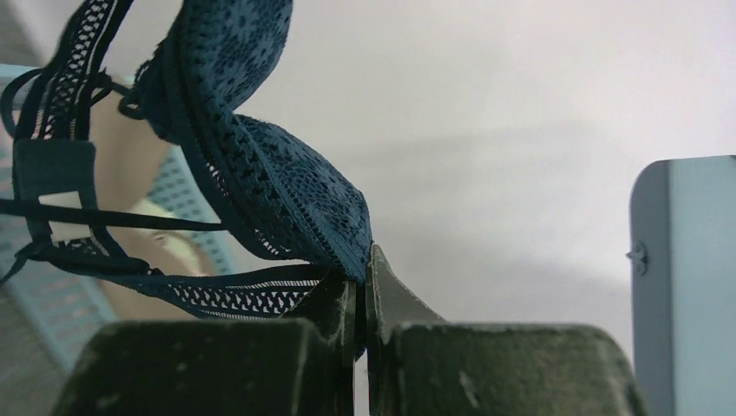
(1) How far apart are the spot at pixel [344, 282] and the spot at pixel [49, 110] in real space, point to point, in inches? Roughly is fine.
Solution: 8 in.
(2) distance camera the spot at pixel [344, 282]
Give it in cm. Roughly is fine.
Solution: 10 cm.
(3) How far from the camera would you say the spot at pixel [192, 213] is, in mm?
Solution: 499 mm.
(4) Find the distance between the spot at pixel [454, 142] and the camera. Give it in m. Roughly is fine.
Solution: 0.47 m.
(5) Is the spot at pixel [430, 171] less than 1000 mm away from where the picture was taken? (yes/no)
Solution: Yes.
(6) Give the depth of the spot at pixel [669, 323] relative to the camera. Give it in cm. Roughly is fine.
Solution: 22 cm.
